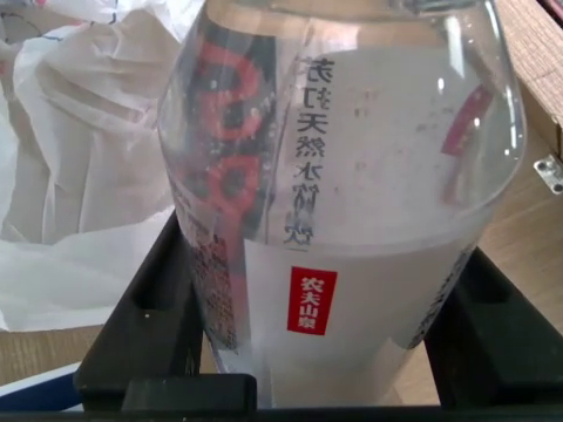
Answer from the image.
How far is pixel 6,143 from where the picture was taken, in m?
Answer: 0.166 m
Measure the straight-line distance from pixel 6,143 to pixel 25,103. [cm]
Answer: 10.8 cm
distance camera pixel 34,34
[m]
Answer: 0.267 m
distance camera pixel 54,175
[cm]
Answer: 24.3 cm
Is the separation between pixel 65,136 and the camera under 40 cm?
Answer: Yep
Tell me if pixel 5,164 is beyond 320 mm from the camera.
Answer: Nope
